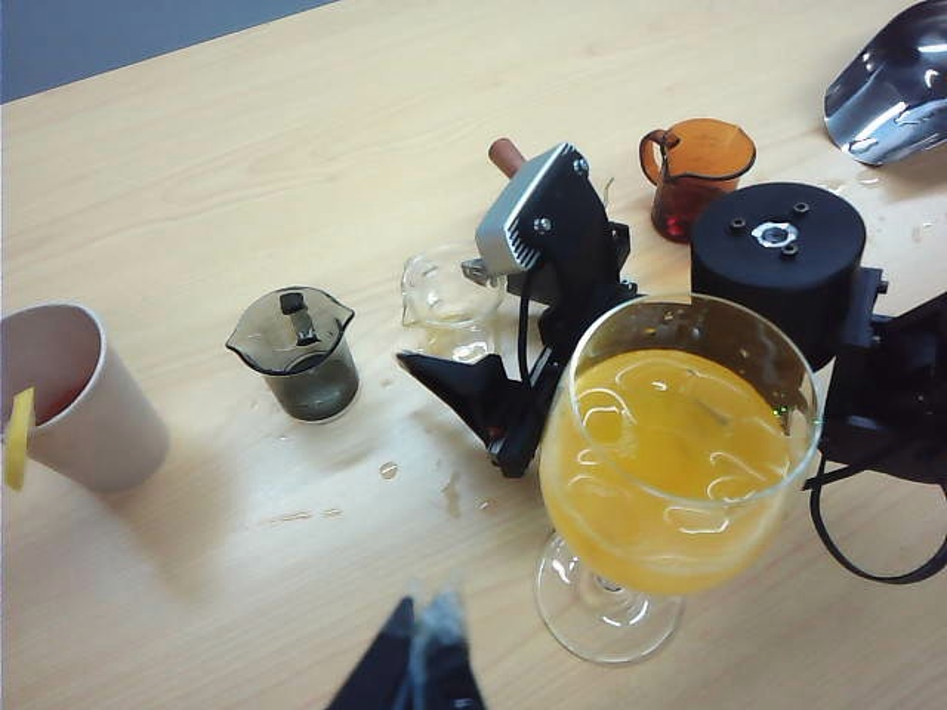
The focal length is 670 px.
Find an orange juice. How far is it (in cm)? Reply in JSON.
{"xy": [648, 484], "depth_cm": 20.0}
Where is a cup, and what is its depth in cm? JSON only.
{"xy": [705, 154], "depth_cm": 43.5}
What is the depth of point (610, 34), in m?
0.602
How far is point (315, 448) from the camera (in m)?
0.392
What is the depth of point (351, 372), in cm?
39.5
